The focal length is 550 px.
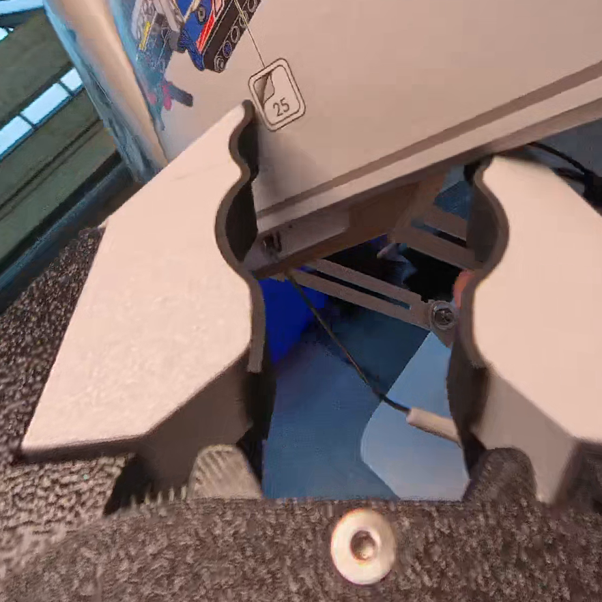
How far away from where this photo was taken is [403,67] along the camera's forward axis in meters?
0.10

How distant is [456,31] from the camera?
0.09 m

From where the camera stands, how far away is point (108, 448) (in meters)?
0.07

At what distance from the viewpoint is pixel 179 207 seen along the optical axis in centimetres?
9.9

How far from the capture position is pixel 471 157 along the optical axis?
4.15 inches

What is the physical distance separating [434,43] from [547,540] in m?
0.08

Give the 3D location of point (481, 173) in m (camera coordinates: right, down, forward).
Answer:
(0.035, -0.025, 0.100)

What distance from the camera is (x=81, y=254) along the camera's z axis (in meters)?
0.09

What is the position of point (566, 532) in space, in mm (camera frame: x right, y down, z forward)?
(25, 21, 55)

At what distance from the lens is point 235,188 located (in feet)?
0.34

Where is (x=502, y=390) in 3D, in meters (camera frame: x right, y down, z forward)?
(0.025, 0.010, 0.071)

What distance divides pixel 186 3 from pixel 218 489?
0.451ft

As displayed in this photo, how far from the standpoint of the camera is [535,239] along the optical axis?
87 millimetres

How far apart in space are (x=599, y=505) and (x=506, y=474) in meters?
0.01

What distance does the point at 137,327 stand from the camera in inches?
3.20
